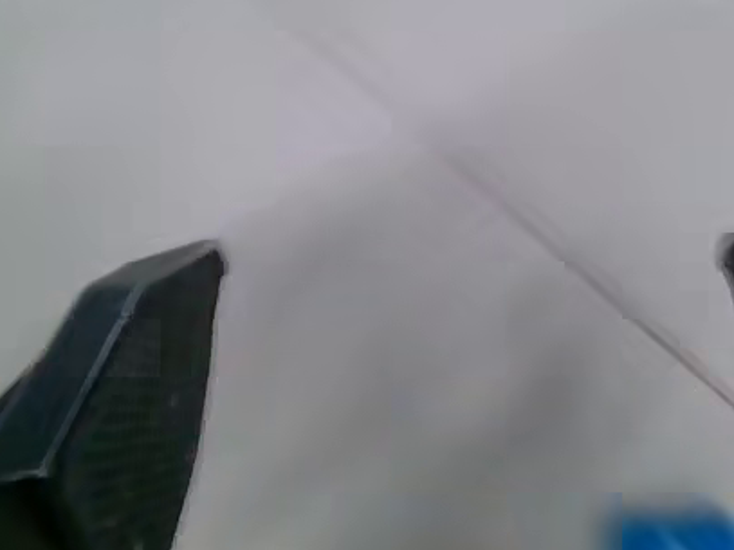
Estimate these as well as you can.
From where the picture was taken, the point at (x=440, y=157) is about 8.5 in away.
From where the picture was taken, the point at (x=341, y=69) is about 9.1 in away.
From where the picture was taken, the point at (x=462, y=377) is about 6.9 in away.
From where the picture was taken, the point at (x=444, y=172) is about 8.4 in away.
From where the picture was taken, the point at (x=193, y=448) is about 3.3 in away.
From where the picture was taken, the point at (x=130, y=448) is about 2.7 in away.
